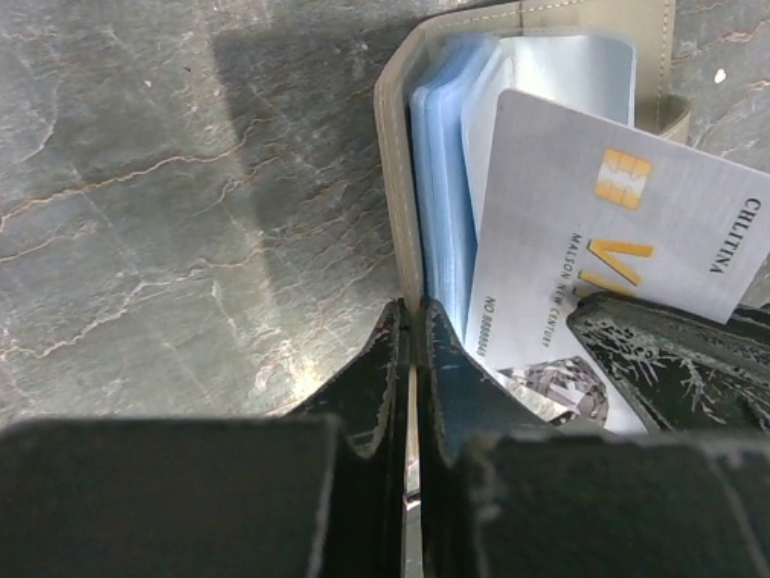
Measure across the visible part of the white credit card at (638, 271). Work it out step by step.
Real size: about 5.4 cm
Edge pixels: (482, 221), (736, 303)
Size in pixels = sqrt((736 - 482)^2 + (303 - 221)^2) = 267 px
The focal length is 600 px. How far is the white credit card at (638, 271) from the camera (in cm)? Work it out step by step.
Depth = focal length * real size / size in pixels = 600 * 5.4 / 267 = 12.1 cm
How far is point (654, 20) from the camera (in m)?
0.20
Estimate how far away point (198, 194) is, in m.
0.16
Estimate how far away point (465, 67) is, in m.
0.14
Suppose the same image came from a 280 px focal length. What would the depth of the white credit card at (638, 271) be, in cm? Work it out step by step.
Depth = focal length * real size / size in pixels = 280 * 5.4 / 267 = 5.7 cm
